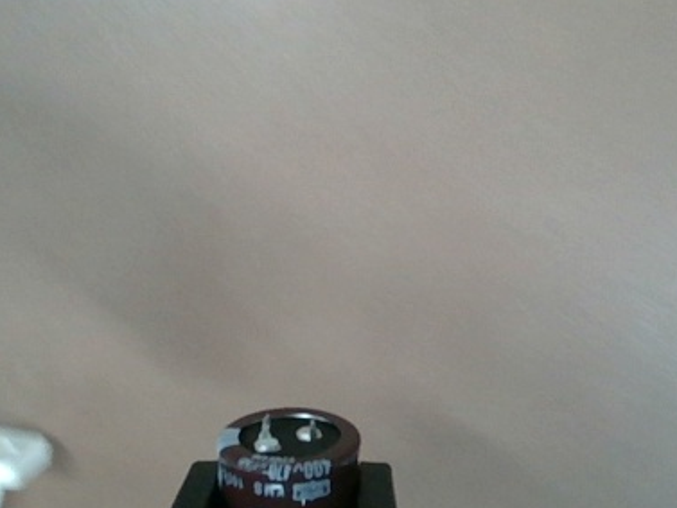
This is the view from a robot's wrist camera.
Estimate how far from the lens the dark brown electrolytic capacitor at (286, 481) is. A rough figure will do.
roughly 14 centimeters
Camera-to-pixel (175, 58) range? A rough figure will do.
roughly 23 centimeters
Depth reading at pixel (45, 325)? A rough figure will do.
roughly 25 centimeters
distance from pixel (45, 325) to the dark brown electrolytic capacitor at (286, 481)? A rough figure will do.
roughly 15 centimeters
How far does pixel (462, 176) lie from the point of view of this shot? A rough figure will do.
roughly 23 centimeters
Distance of pixel (175, 58) relative to pixel (487, 119)? A rough figure will do.
roughly 11 centimeters
the depth at pixel (487, 119)? A rough figure will do.
roughly 23 centimeters
